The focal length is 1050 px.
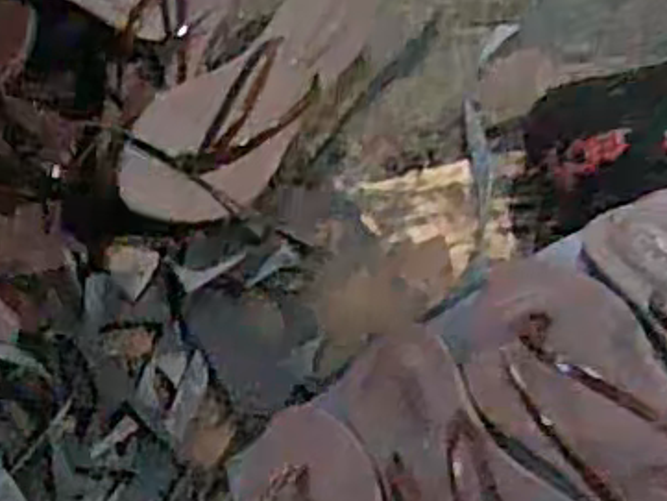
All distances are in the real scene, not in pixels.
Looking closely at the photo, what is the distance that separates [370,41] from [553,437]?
0.397 metres

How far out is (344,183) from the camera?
0.779 m

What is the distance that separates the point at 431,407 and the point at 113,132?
30.7 cm

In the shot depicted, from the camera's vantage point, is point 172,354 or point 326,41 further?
point 326,41

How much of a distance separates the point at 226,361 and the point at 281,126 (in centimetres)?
18.9

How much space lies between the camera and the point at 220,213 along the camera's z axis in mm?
750

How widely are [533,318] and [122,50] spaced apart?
35.5 cm

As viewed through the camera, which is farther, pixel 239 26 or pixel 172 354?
pixel 239 26

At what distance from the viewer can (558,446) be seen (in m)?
0.549

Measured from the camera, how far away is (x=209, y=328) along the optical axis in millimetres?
718

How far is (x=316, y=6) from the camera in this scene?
0.856 meters

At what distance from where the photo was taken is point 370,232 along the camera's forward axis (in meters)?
0.759

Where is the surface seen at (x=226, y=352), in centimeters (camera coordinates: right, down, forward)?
(-7.4, 6.9, 71.3)

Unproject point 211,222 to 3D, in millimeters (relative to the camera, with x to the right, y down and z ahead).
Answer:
(-88, -20, 748)

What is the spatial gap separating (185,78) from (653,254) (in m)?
0.346

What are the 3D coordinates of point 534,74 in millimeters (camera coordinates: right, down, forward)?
(147, -130, 814)

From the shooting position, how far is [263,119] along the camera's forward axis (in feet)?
2.597

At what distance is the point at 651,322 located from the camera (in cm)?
58.7

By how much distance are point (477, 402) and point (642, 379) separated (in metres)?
0.086

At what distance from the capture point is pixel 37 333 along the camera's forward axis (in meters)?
0.686
